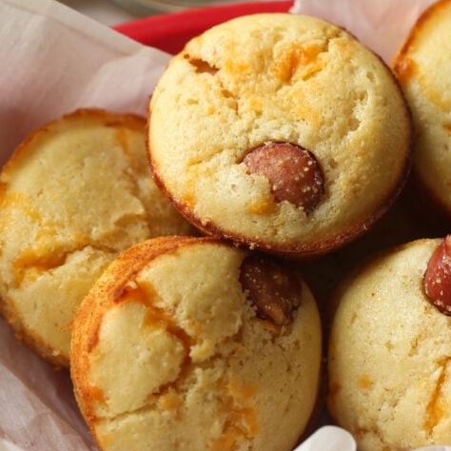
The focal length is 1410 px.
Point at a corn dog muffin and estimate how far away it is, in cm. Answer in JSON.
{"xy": [279, 134], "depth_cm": 34.0}
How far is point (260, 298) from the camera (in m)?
0.338
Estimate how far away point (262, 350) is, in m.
0.336
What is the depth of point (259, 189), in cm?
33.4
